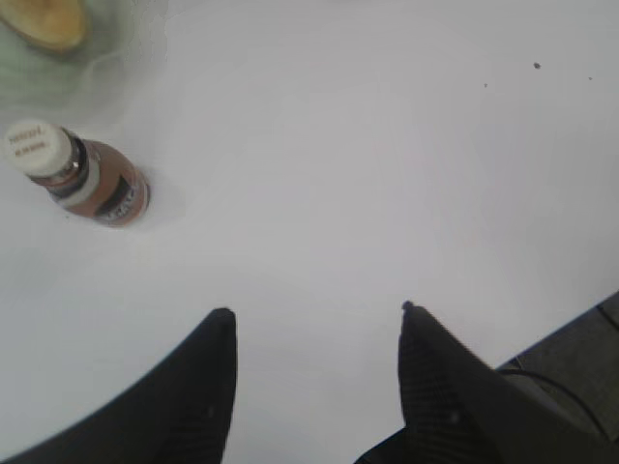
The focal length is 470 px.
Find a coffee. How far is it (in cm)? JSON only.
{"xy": [82, 174], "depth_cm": 30.2}
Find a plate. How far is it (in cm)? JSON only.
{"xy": [106, 68], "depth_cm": 44.0}
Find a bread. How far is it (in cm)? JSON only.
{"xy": [44, 22], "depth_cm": 38.0}
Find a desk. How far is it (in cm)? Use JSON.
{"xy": [368, 174], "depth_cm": 45.2}
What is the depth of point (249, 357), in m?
0.419
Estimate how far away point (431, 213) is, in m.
0.453
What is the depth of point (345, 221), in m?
0.444
